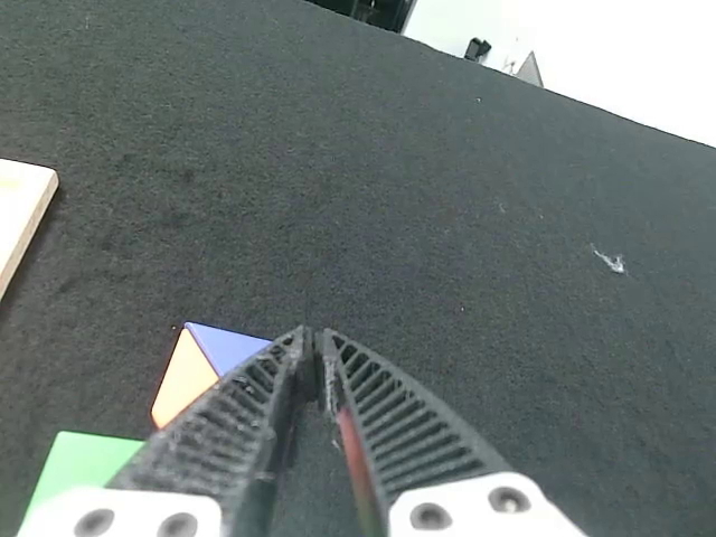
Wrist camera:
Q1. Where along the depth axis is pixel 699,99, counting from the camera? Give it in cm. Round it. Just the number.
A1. 66

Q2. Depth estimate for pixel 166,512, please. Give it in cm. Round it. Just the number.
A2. 7

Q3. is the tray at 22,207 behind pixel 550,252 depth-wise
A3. no

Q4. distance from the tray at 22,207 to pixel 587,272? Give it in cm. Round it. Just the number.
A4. 27

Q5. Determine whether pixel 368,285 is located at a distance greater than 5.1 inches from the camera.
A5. yes

